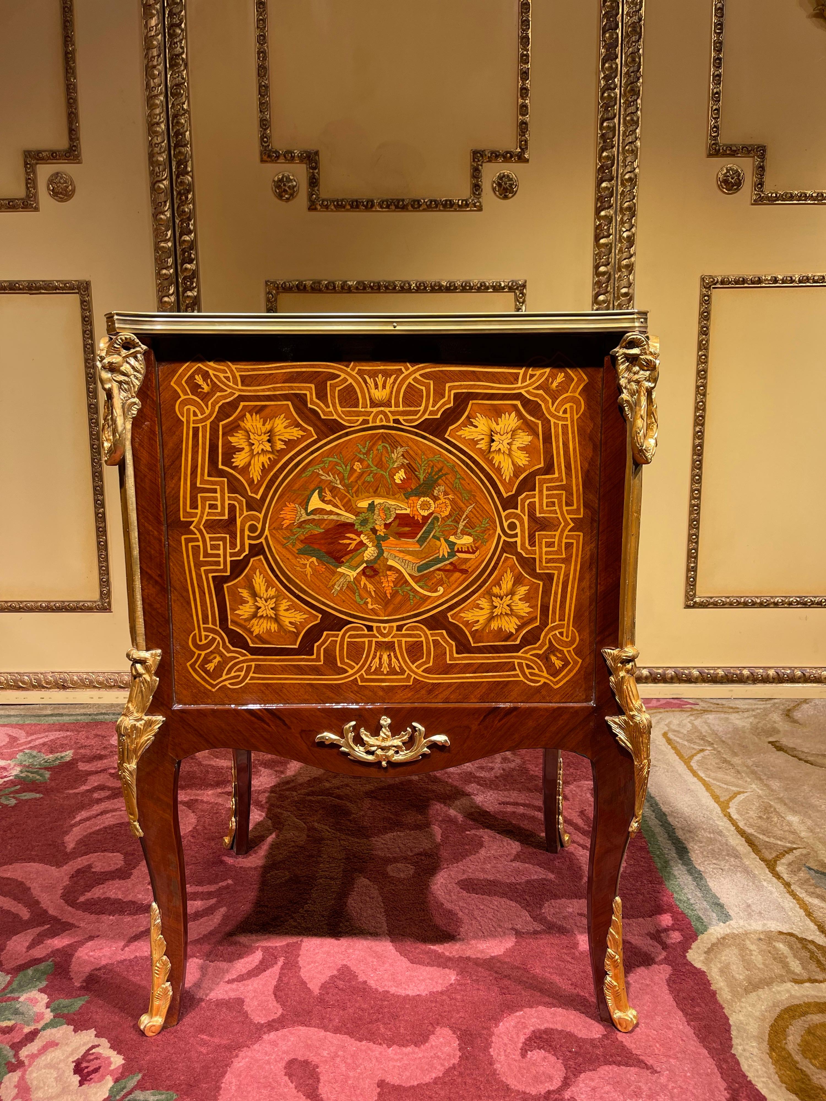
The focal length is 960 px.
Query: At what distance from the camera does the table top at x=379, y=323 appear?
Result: 93.0 cm.
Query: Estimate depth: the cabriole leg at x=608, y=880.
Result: 104.5 cm.
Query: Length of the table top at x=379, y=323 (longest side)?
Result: 51.8 cm.
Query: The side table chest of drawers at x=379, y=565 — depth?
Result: 98.9 cm.
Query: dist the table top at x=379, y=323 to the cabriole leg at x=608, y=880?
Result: 63.8 cm.
